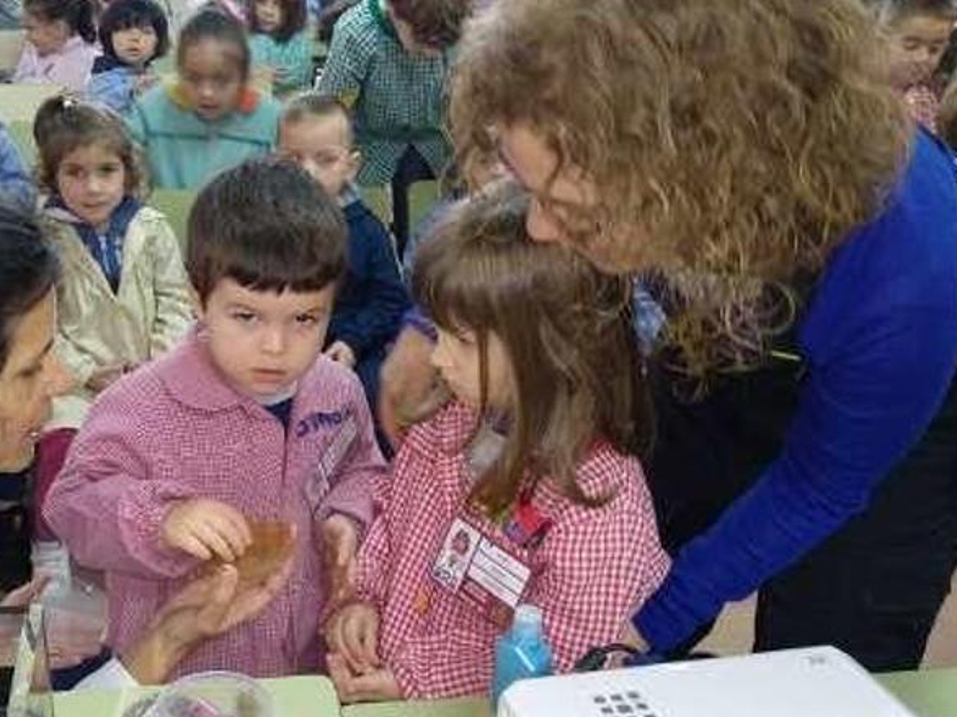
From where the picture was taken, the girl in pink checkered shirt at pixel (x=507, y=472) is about 1.698 meters away.
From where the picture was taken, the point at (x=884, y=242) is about 1.494 meters away.
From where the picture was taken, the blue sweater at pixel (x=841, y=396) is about 1.545 meters away.
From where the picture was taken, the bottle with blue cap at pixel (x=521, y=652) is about 1.532 meters away.
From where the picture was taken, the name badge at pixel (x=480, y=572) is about 1.759 meters away.
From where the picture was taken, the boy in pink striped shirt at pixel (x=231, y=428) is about 1.892 meters away.
